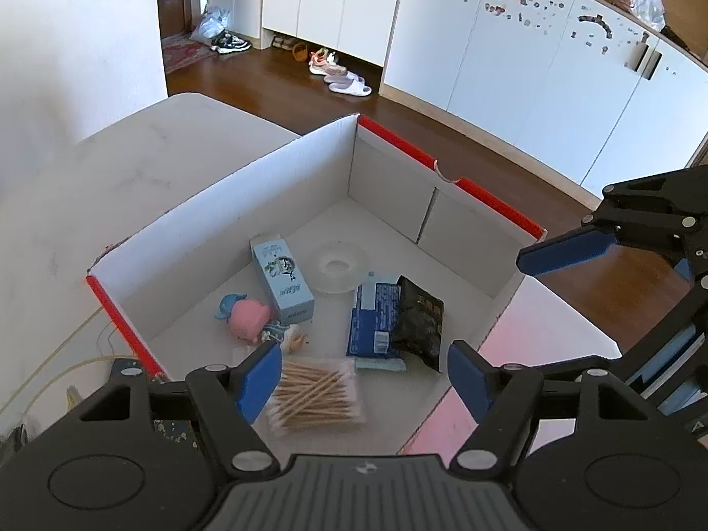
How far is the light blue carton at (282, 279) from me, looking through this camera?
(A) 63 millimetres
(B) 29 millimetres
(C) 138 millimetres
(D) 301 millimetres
(D)
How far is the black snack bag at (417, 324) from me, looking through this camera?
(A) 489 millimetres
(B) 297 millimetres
(B)
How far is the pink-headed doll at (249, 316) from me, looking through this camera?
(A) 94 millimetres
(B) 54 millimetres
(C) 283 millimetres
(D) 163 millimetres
(C)
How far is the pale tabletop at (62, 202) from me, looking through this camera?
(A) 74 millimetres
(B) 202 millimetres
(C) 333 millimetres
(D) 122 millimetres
(C)
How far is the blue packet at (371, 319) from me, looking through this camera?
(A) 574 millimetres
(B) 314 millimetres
(B)
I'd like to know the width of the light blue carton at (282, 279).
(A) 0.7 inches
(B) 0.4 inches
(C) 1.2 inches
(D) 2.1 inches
(C)
